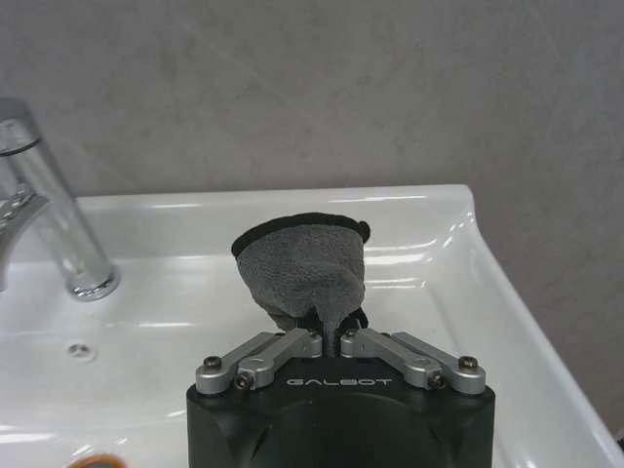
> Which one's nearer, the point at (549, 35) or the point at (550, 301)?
the point at (549, 35)
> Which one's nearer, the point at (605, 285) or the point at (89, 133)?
the point at (89, 133)
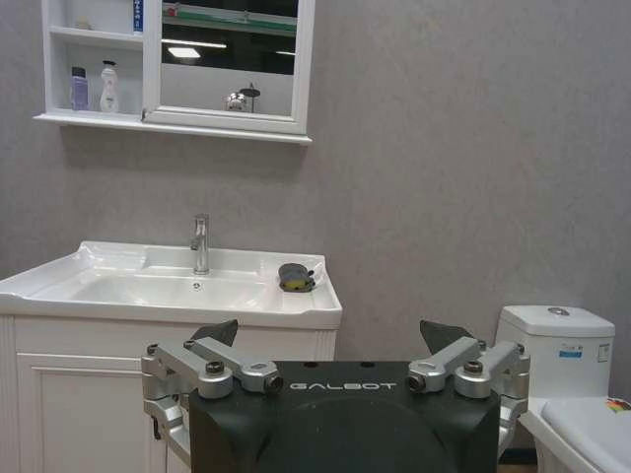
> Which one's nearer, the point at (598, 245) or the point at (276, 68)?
the point at (276, 68)
